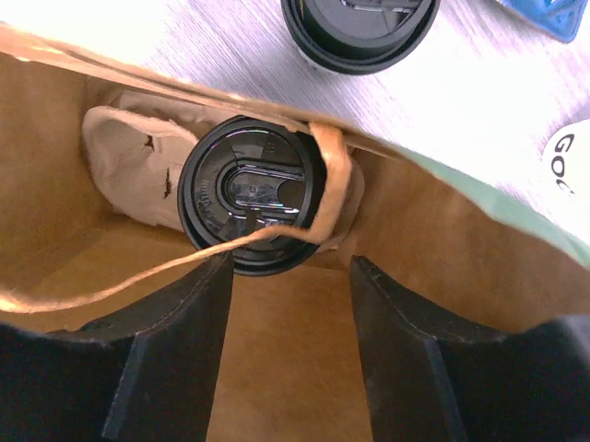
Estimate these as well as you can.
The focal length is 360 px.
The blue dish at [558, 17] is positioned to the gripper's right.
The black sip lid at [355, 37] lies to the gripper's right.
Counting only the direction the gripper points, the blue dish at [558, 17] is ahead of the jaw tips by 21.7 centimetres.
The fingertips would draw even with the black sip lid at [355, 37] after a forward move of 11.1 centimetres.
